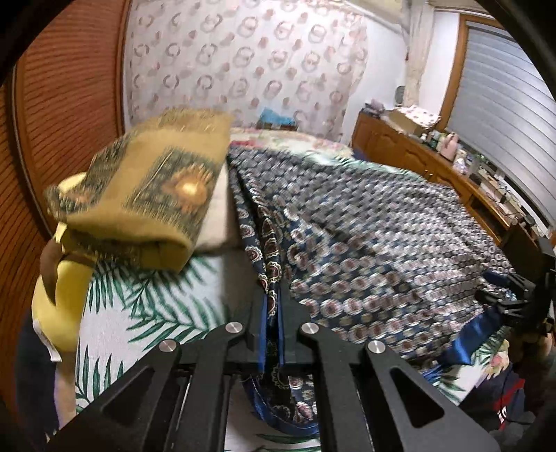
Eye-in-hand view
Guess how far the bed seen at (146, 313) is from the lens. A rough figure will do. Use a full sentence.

The distance between the lens and the bed seen at (146, 313) is 136 millimetres.

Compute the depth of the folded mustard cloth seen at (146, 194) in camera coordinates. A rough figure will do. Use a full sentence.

The folded mustard cloth seen at (146, 194) has a depth from the camera of 152 millimetres.

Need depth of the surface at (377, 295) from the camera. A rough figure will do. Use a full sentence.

Judging by eye, the surface at (377, 295) is 169 millimetres from the camera.

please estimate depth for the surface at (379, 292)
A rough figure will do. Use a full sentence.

The depth of the surface at (379, 292) is 172 millimetres.

